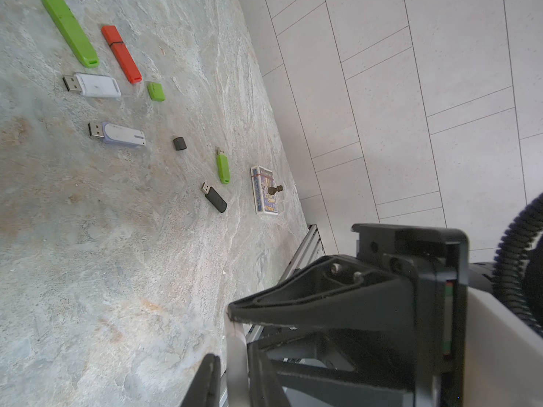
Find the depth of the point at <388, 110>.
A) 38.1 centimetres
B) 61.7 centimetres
B
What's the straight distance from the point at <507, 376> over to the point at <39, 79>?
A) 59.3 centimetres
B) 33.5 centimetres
B
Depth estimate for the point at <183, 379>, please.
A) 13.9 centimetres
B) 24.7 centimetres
B
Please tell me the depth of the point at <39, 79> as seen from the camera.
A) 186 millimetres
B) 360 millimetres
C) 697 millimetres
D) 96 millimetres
A
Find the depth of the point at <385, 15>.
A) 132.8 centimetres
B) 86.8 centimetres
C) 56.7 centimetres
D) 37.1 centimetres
C
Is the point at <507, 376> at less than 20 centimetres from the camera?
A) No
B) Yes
B
